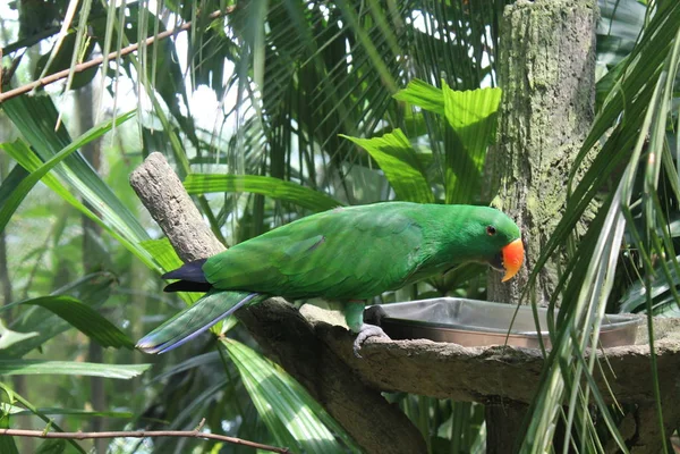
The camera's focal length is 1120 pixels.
Kindly provide the distance between the green leaf at x=261, y=188 and the stainless steel feeding bowl at x=482, y=322. Use metres. Answer in JSON.
=> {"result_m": 0.275}
If you stretched a string from the spot at pixel x=162, y=191 straight to the spot at pixel x=272, y=162, how long would it be? Use metres. Answer in JSON.
=> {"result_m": 0.373}
Camera-to-stainless steel feeding bowl at x=482, y=322 range? Use metres. Answer in JSON.
=> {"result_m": 0.964}
Measure how far the spot at pixel x=430, y=227 and the spot at pixel x=546, y=93 are from each other. Use metres. Answer in JSON.
=> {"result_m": 0.169}
Tell me the distance from the viewpoint to the green leaf at x=261, y=188. Use metres. Answer in JSON.
=> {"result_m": 1.110}
Is the spot at pixel x=546, y=93 in excess of 0.4 m from the lens? Answer in JSON.
=> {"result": true}
the depth at the spot at pixel x=162, y=191? Use metres. Answer in JSON.
=> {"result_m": 0.952}
